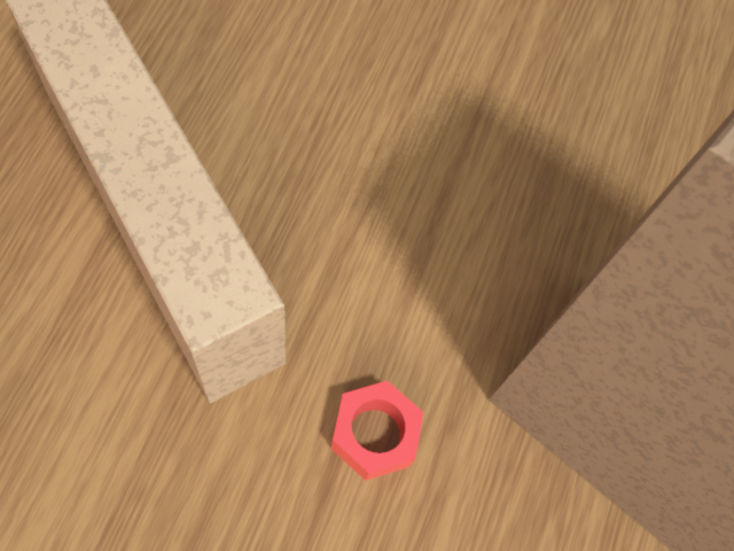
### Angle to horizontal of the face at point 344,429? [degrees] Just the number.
0

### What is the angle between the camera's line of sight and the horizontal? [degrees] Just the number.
66

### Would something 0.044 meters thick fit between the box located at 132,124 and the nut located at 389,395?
Nope

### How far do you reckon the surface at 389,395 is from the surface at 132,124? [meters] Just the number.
0.114

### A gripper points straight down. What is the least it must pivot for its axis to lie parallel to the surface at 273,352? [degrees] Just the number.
0

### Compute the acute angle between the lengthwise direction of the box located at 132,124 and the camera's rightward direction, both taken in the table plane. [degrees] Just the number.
59

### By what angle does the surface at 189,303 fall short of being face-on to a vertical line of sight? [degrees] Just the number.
0

